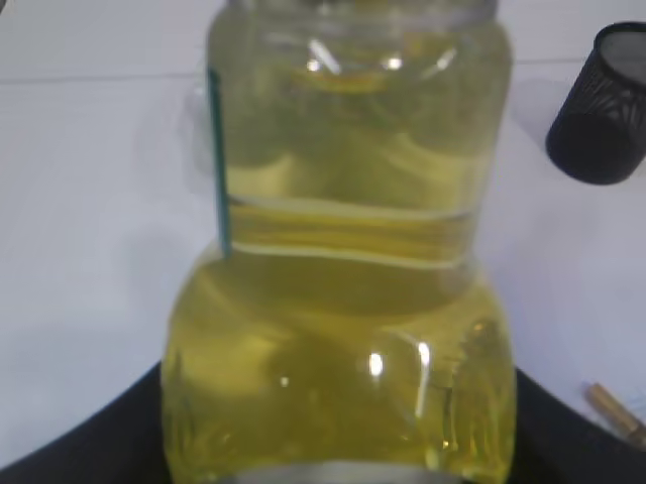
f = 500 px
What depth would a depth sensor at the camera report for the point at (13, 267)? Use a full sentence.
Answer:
From where the picture was taken, the point at (13, 267) is about 38.3 cm away.
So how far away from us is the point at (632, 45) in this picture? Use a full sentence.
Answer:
The point at (632, 45) has a depth from the camera of 40.6 cm.
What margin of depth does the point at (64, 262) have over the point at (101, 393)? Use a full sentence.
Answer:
Taking the point at (101, 393) as the reference, the point at (64, 262) is farther away by 5.7 cm.
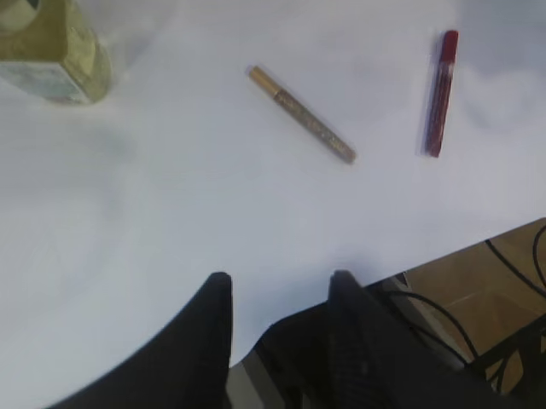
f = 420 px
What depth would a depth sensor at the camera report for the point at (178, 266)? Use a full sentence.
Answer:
From where the picture was taken, the point at (178, 266) is about 37.8 cm away.
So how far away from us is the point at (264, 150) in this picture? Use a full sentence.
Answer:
The point at (264, 150) has a depth from the camera of 39.3 cm.
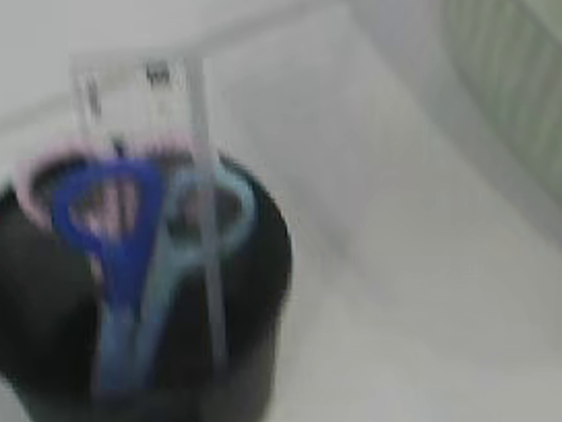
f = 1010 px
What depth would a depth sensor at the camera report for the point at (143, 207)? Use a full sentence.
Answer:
From where the picture was taken, the point at (143, 207) is about 27.4 cm away.
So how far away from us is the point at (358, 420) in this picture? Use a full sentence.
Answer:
The point at (358, 420) has a depth from the camera of 35.3 cm.
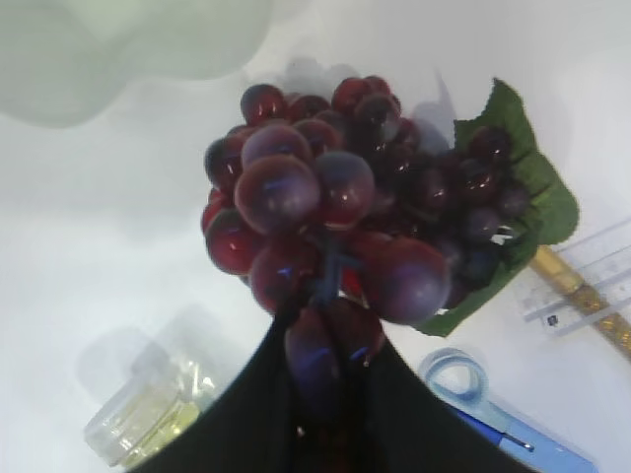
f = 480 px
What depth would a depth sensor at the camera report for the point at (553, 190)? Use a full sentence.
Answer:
From where the picture was taken, the point at (553, 190) is about 18.9 cm away.
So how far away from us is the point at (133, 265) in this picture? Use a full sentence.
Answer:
The point at (133, 265) has a depth from the camera of 24.1 cm.
